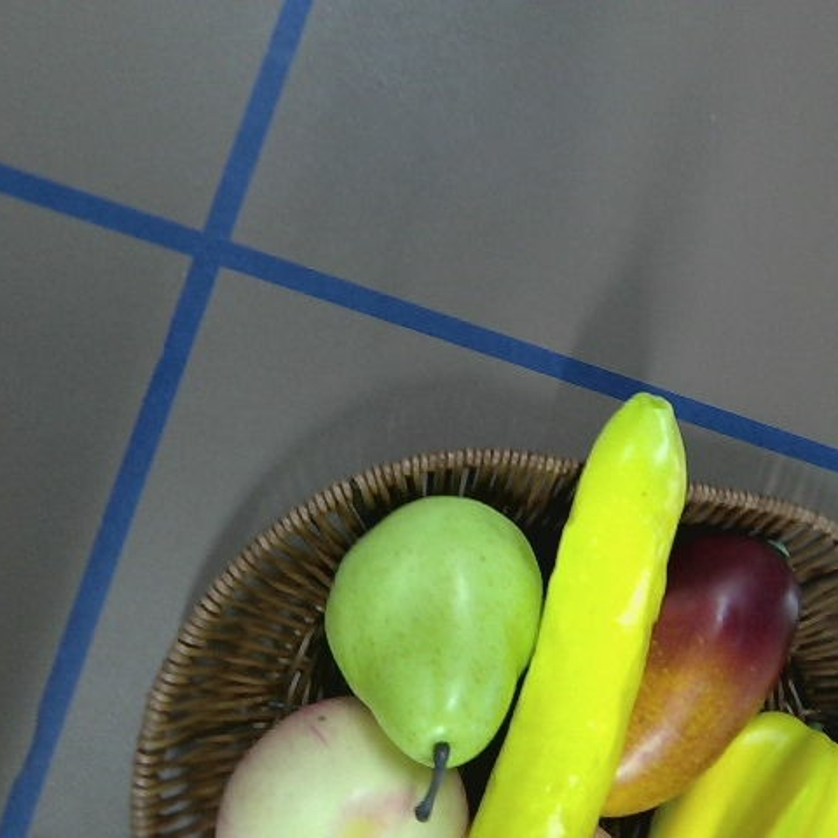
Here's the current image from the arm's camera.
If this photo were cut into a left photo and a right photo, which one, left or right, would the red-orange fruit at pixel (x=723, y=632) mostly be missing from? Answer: left
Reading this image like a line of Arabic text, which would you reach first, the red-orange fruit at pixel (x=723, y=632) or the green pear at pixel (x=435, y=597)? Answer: the red-orange fruit
